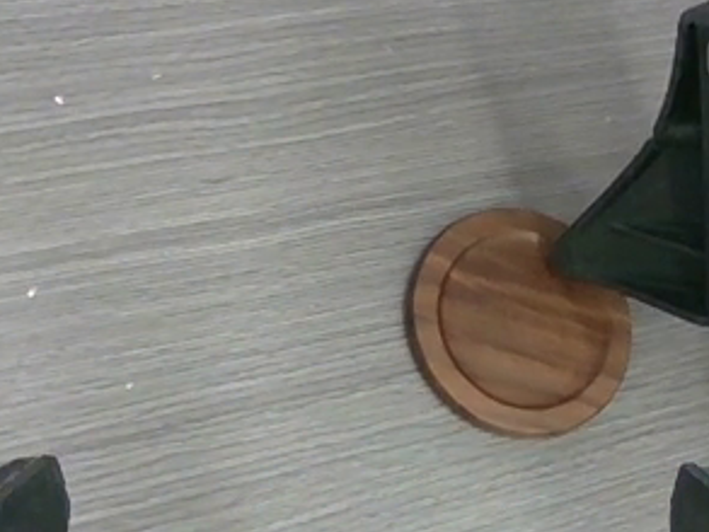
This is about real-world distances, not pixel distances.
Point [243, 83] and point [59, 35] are 68 millimetres apart.
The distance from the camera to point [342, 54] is 418 millimetres.
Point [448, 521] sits 366 millimetres from the camera.
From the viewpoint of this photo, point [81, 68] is 389 millimetres away.
